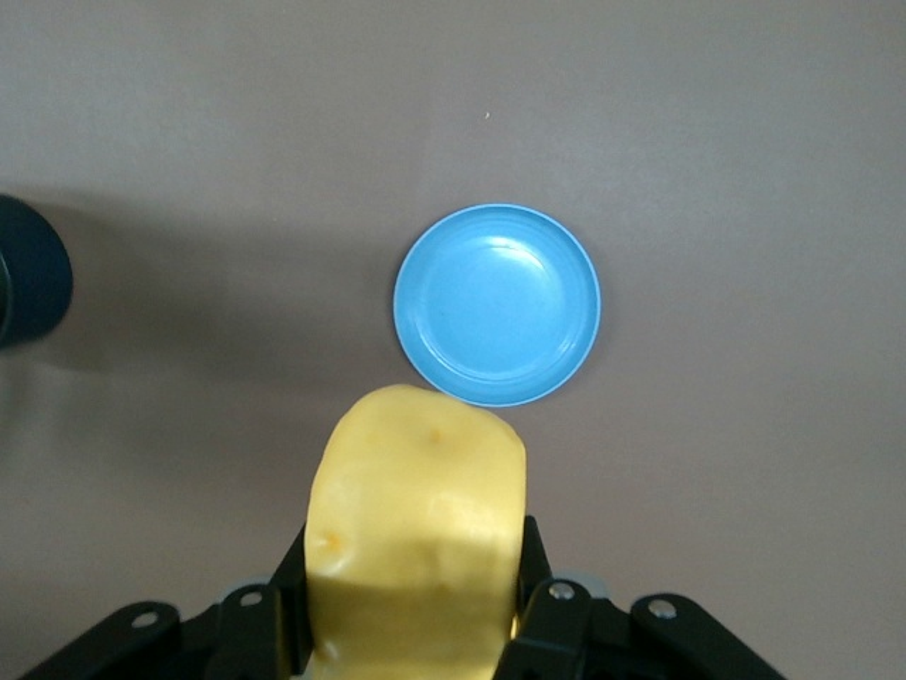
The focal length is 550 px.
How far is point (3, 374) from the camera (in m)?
0.605
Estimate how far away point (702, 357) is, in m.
0.544
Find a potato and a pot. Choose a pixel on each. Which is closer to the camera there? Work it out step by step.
Potato: at (419, 546), depth ≈ 12.4 cm
Pot: at (29, 271), depth ≈ 51.5 cm
Depths: 12.4 < 51.5
Closer to the camera: potato
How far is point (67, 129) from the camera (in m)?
0.538
